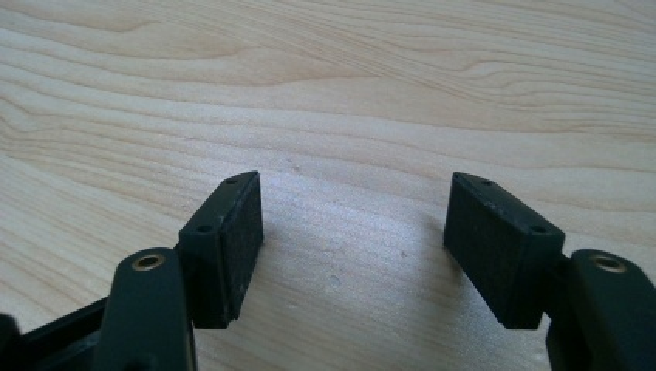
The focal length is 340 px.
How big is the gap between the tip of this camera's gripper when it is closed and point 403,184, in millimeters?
21

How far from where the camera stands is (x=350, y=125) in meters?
0.133

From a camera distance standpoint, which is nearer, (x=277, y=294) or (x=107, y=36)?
(x=277, y=294)

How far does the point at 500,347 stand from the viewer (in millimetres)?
96

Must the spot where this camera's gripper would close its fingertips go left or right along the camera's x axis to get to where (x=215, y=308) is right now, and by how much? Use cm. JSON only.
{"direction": "left", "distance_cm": 3.1}

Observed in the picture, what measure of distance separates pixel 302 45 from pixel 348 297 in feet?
0.370

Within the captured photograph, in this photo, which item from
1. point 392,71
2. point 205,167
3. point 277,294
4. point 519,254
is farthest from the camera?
point 392,71

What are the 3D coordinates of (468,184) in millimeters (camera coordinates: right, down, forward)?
(36, 0, 87)

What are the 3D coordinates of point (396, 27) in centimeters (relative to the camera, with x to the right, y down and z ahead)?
(3.3, -7.6, 16.1)

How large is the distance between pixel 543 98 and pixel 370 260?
0.102 m

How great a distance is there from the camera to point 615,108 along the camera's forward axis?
0.136 m

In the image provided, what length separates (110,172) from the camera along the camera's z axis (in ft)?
0.401

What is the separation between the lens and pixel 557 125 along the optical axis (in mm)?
132

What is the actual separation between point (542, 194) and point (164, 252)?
0.396 feet

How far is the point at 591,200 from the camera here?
117 millimetres

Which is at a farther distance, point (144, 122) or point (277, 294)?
point (144, 122)

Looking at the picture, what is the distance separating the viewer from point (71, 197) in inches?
4.63

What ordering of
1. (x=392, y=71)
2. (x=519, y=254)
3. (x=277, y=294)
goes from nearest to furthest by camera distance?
(x=519, y=254), (x=277, y=294), (x=392, y=71)

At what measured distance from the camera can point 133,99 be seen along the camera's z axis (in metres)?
0.139

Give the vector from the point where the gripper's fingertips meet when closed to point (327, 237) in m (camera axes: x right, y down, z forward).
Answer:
(-0.009, 0.011, -0.001)

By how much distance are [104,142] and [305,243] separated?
0.088m

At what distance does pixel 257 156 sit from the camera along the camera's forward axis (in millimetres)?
126

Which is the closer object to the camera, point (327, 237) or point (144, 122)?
point (327, 237)

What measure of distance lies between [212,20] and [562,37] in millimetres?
167

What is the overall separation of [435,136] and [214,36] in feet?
0.364

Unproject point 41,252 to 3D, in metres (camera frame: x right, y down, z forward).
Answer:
(-0.093, 0.022, 0.109)

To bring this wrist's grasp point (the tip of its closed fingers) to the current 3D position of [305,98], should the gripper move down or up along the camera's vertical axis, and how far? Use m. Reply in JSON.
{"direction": "up", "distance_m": 0.043}
